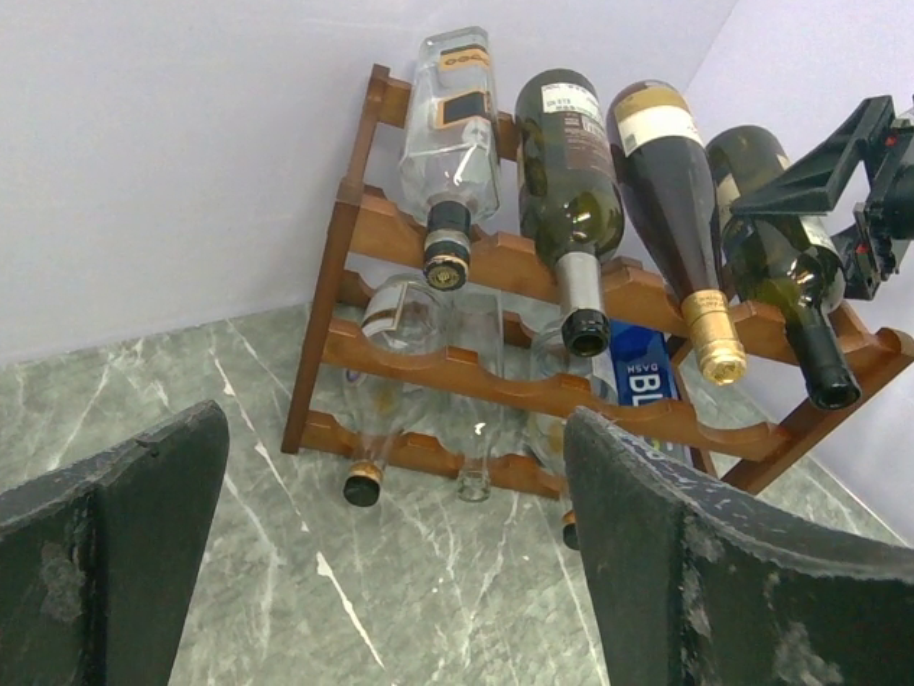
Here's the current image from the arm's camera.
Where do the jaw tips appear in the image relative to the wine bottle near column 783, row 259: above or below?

Below

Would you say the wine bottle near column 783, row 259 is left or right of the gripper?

Right

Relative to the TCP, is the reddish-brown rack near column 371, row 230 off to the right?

Nope

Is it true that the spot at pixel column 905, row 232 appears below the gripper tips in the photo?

Nope

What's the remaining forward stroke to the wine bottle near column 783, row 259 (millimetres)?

261 millimetres

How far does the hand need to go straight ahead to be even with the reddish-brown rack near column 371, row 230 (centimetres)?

22.8 centimetres

